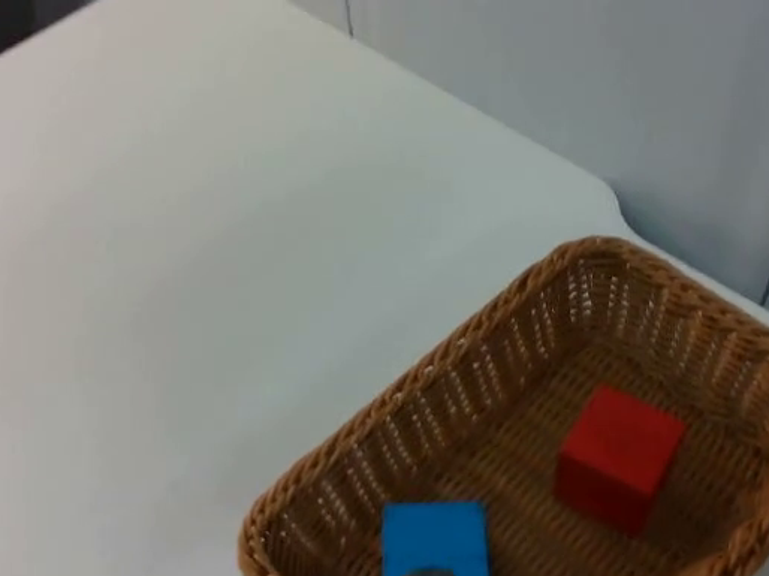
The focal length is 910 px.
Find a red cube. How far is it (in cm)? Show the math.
Location: (620, 445)
Opposite edges: (591, 516), (639, 400)
Apparent size = √((639 − 591)² + (516 − 400)²) = 126 px
True size ≈ 6.8 cm
Depth = focal length × true size / apparent size = 910 × 6.8 / 126 = 49.1 cm
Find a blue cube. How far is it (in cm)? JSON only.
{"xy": [440, 534], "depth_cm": 43.8}
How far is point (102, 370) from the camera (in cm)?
58.3
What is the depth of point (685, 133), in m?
0.58
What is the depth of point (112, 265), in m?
0.63
